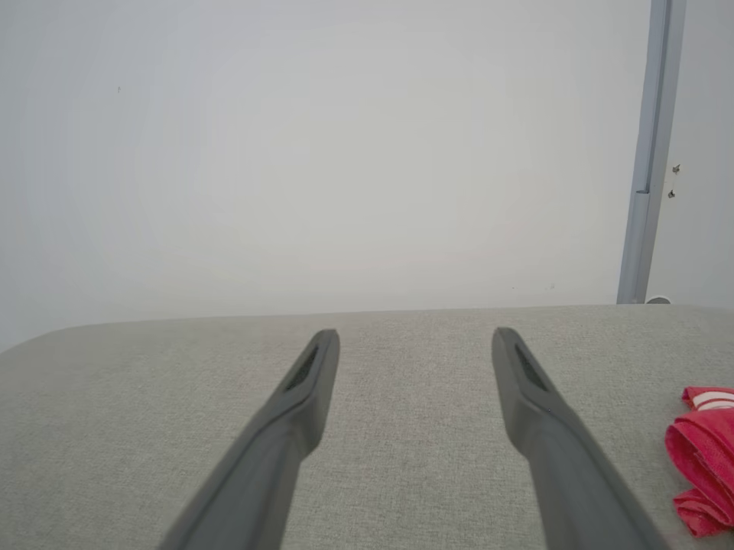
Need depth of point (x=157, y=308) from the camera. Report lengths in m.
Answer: approx. 0.75 meters
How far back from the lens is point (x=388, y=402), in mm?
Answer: approx. 318 millimeters
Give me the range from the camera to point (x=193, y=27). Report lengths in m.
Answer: approx. 0.54 meters
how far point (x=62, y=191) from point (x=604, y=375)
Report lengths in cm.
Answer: approx. 85 centimeters
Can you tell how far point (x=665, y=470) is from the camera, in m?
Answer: approx. 0.22 meters
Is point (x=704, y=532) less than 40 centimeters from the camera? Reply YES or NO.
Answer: YES
